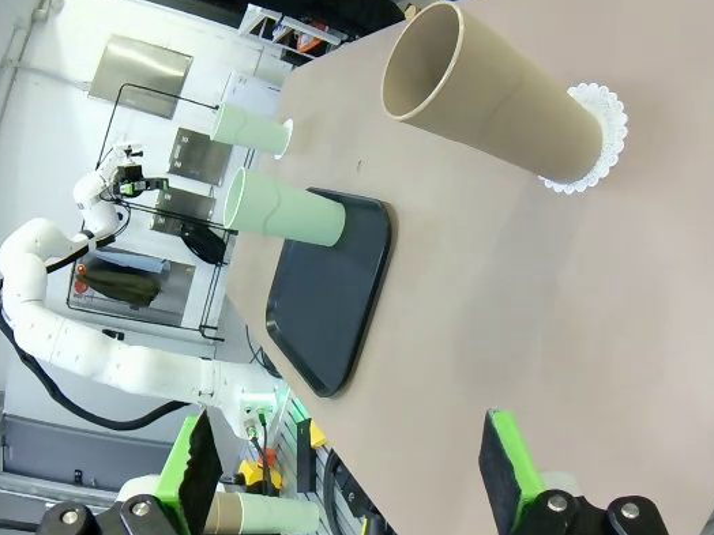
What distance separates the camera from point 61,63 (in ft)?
11.414

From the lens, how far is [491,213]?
0.442m

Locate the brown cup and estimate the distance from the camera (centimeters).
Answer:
[492,85], 27.7 centimeters

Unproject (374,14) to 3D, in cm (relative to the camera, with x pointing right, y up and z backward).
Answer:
(9.7, 135.0, -240.5)

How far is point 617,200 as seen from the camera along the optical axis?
1.056 ft

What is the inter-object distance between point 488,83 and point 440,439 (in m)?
0.308

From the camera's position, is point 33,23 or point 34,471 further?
point 34,471

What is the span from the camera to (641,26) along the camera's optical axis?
316 millimetres

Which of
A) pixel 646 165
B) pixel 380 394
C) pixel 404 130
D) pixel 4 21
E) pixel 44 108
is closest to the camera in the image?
pixel 646 165

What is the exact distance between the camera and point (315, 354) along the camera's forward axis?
68.7 centimetres

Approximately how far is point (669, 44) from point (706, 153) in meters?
0.098

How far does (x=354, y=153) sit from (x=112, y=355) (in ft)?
2.224

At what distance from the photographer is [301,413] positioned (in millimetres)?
1007

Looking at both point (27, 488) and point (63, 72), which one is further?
point (63, 72)

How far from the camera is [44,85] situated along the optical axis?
3.439m

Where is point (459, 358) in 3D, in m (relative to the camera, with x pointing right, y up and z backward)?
(0.093, -0.082, -0.436)

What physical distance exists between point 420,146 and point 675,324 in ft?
1.238

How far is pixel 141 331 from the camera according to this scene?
421.0cm
